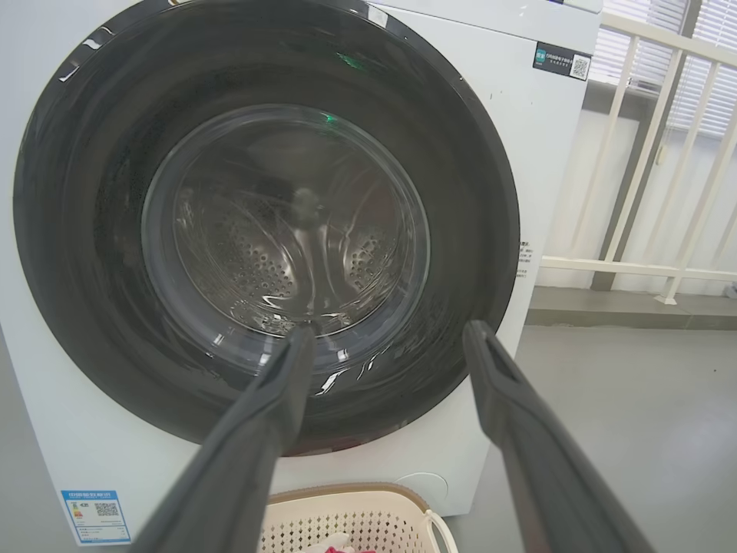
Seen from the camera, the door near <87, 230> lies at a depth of 0.364 meters.
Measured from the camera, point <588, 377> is 1.087 meters away.
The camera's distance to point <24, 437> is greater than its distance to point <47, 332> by 0.326 meters.
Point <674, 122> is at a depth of 1.444 meters.
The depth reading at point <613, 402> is 0.977 meters.
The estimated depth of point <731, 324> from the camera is 1.529 meters.
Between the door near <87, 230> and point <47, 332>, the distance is 0.138 meters.
